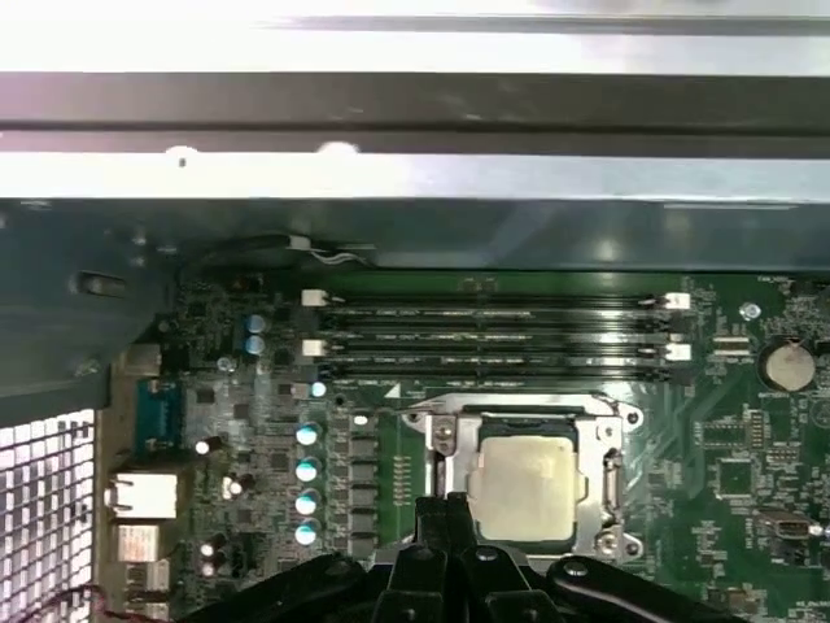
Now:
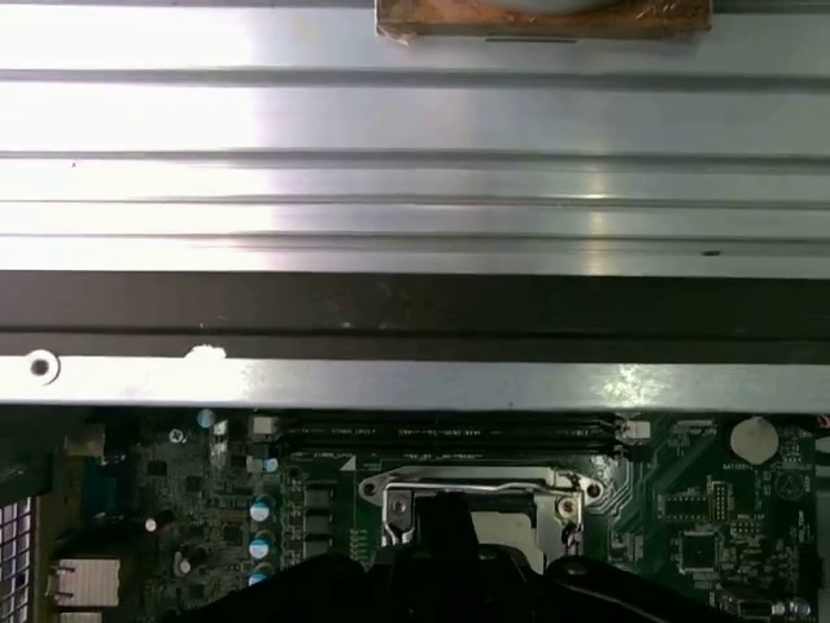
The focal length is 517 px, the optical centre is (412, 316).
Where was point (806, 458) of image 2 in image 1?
out of view
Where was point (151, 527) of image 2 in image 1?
[201, 450]
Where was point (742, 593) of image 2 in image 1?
[779, 516]
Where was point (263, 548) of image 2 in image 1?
[311, 471]
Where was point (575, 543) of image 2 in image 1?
[615, 466]
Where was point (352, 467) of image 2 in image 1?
[396, 395]
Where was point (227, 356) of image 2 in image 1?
[361, 151]
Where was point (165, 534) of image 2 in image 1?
[214, 459]
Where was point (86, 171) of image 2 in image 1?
hidden
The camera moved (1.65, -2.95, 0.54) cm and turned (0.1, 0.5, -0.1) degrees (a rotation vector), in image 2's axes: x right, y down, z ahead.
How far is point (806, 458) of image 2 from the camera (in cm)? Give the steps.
Same point in image 1: out of view, so can't triangulate
Depth by eye ≈ 21.8 cm
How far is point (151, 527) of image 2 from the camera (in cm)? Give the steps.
Same point in image 1: (201, 450)
Lens distortion: small
With the camera's turn undone = (201, 450) rotated by (-0.1, -0.5, 0.1) degrees = (195, 451)
Parallax in y = 451 − 527 = -76 px
Pixels from centre = 451 − 316 = 135 px
Depth = (focal length × move down − pixels from centre × move ahead) / parallax = (517 × (-2.95) − 135 × 0.54) / (-76) = (-1525.15 − 72.9) / (-76) = -1598.05 / (-76) = 21.0 cm
